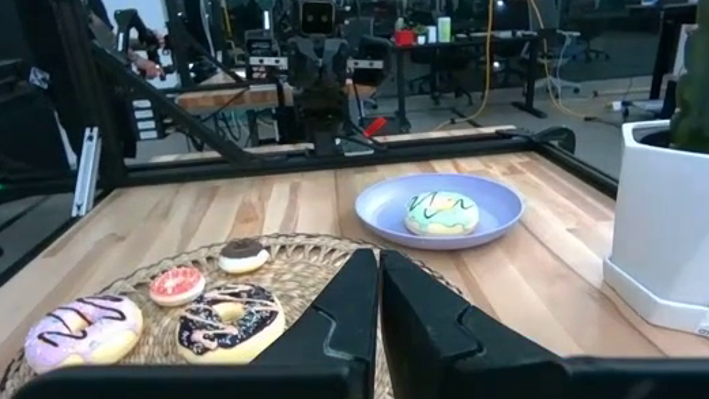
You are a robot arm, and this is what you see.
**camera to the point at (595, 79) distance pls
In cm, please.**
~440.1cm

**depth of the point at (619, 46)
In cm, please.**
~425.9cm

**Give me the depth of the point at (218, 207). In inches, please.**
~24.8in

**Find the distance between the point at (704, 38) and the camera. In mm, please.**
~308mm

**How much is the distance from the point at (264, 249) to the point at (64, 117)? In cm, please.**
~55.4cm

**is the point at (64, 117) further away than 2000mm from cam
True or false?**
False

